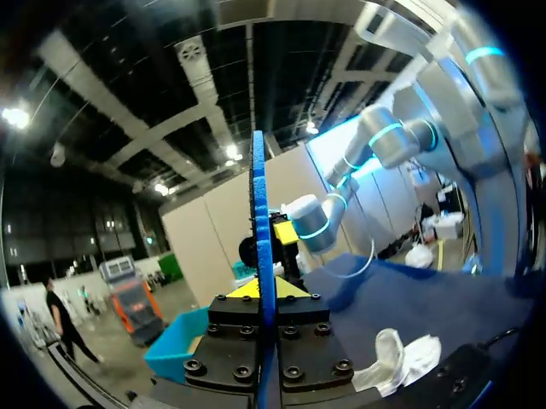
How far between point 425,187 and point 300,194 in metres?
2.089

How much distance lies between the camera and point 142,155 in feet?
16.064

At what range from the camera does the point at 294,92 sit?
193.18 inches

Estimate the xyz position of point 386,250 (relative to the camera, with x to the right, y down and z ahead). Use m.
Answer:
(1.670, 0.614, 2.198)

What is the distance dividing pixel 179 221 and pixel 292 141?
6143 millimetres

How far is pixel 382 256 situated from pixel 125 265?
4022 millimetres

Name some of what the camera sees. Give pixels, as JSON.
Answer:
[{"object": "insole", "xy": [258, 231]}, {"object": "shoe", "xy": [401, 362]}]

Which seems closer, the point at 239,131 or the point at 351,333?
the point at 351,333

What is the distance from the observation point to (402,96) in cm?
44.9

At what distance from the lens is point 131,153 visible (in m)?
4.325

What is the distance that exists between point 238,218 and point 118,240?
6.234 metres

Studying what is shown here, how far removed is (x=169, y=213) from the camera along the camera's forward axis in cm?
250.1

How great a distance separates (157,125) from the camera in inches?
158.33

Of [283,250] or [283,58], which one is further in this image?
[283,58]

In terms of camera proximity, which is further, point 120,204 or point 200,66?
point 120,204

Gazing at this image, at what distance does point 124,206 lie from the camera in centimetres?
612.3

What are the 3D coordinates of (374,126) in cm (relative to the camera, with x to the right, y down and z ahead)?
(27.7, -22.1, 38.9)

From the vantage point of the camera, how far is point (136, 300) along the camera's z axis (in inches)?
80.12
